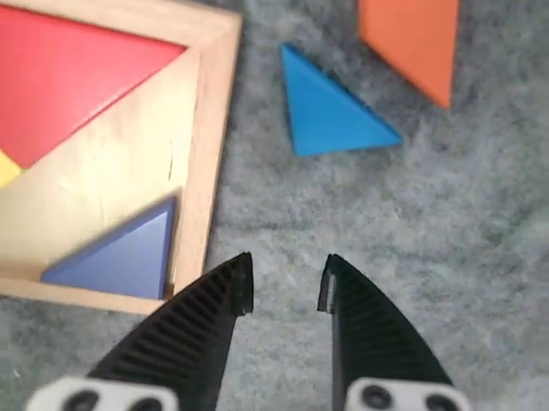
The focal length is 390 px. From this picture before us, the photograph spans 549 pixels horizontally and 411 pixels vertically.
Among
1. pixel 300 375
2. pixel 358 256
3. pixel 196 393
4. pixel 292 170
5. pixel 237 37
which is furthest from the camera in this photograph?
pixel 300 375

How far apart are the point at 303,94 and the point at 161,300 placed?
0.102m

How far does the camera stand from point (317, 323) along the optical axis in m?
0.179

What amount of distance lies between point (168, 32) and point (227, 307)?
0.077 meters

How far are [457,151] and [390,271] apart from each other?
56mm

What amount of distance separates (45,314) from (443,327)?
182 millimetres

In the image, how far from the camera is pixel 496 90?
0.124 meters

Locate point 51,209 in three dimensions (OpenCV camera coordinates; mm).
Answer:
(-85, 1, 143)

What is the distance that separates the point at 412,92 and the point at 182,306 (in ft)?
0.308

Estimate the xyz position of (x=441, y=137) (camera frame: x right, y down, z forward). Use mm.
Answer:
(54, -23, 132)

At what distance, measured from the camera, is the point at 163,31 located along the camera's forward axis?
10.5 cm

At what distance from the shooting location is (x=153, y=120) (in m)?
0.126

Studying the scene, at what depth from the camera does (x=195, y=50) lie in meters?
0.114

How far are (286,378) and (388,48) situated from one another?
0.164 metres

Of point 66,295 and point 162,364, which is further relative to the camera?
point 66,295

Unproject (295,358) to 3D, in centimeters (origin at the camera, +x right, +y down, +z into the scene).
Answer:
(0.6, 7.6, 19.2)

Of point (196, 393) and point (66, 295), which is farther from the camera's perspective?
point (66, 295)

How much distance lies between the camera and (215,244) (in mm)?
155

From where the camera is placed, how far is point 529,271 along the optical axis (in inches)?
6.45

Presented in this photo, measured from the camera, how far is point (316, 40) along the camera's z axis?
0.112m

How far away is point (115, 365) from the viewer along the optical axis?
80mm

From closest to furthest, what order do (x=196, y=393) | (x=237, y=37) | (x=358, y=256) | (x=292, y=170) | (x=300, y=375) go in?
(x=196, y=393)
(x=237, y=37)
(x=292, y=170)
(x=358, y=256)
(x=300, y=375)

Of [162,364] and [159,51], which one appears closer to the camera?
[162,364]
